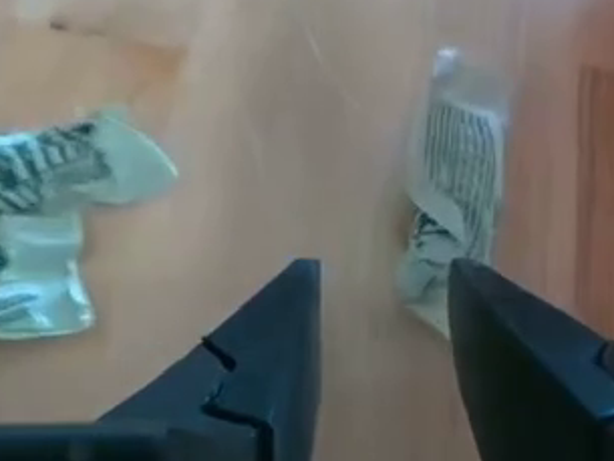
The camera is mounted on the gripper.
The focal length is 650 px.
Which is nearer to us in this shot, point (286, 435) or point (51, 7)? I'd say point (286, 435).
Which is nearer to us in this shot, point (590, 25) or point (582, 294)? I'd say point (582, 294).
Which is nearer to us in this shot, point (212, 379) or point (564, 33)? I'd say point (212, 379).
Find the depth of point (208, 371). Around 7.0 cm.
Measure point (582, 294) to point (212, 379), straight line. I get 8.6 cm.
